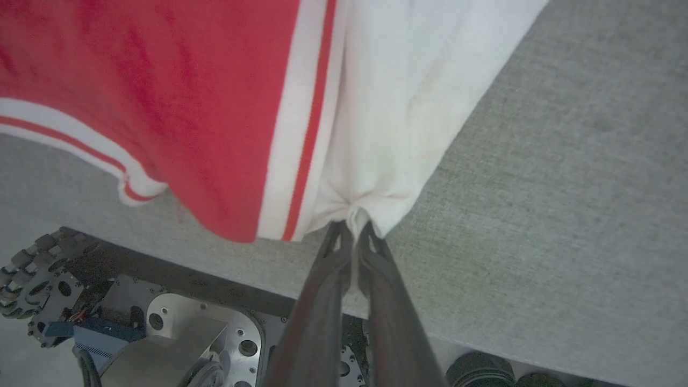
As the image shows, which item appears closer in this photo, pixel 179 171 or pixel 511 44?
pixel 511 44

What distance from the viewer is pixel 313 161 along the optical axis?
0.091 m

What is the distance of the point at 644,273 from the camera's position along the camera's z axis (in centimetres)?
9.0

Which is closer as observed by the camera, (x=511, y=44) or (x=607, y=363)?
(x=511, y=44)

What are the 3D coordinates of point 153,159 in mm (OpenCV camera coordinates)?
(-71, -12, 97)

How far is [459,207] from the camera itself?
0.092 m

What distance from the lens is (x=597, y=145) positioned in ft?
0.262

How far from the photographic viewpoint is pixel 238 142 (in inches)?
3.61

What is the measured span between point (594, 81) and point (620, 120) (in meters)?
0.015

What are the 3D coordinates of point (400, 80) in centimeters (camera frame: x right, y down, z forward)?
(1.7, -3.4, 7.9)

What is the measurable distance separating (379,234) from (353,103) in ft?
0.145

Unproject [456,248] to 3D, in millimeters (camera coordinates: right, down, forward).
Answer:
(41, 20, 98)

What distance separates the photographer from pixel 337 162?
9.3 centimetres

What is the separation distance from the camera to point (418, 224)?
97mm

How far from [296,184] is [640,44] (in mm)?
111

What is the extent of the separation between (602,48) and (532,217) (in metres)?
0.053

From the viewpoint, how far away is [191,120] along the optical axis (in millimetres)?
92

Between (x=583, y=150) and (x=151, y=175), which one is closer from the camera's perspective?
(x=583, y=150)

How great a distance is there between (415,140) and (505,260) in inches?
2.19

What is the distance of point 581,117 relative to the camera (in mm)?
78

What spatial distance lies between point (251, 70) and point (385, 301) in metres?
0.079
